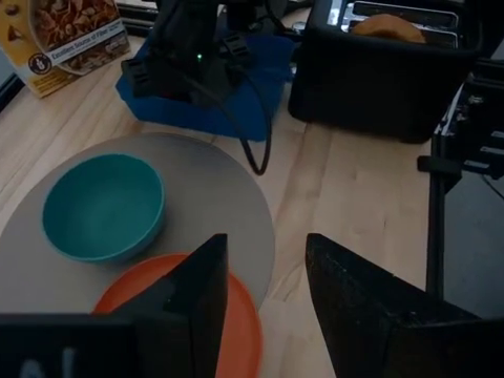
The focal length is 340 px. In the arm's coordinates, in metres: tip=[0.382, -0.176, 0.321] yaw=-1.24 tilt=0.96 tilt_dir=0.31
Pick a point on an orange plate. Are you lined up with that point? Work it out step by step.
Orange plate: pixel (239, 361)
Spot straight below the gripper: (242, 376)
Offset right in the image ~ -0.004 m
Offset up in the image ~ 0.013 m
Image right, in the arm's axes = (cos(yaw), sin(yaw)) = (cos(-1.24), sin(-1.24)) = (0.325, -0.946)
Image up, in the arm's axes = (-sin(yaw), cos(yaw)) = (0.946, 0.325)
Move = offset right * image right + offset up * image up = -0.004 * (0.325, -0.946) + 0.013 * (0.946, 0.325) = (0.011, 0.008) m
Target = tip + move = (0.382, -0.176) + (0.011, 0.008) = (0.393, -0.168) m
Distance to move = sqrt(0.011**2 + 0.008**2) = 0.014 m
Lined up (within 0.02 m)? 0.014 < 0.02, so yes
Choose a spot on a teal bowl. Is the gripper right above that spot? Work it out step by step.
Teal bowl: pixel (104, 204)
Spot straight below the gripper: (242, 376)
Offset right in the image ~ -0.193 m
Offset up in the image ~ 0.211 m
Image right, in the arm's axes = (cos(yaw), sin(yaw)) = (cos(-1.24), sin(-1.24)) = (0.325, -0.946)
Image up, in the arm's axes = (-sin(yaw), cos(yaw)) = (0.946, 0.325)
Move = offset right * image right + offset up * image up = -0.193 * (0.325, -0.946) + 0.211 * (0.946, 0.325) = (0.137, 0.251) m
Target = tip + move = (0.382, -0.176) + (0.137, 0.251) = (0.519, 0.075) m
Distance to move = sqrt(0.137**2 + 0.251**2) = 0.286 m
Lined up (within 0.02 m)? 0.286 >= 0.02, so no
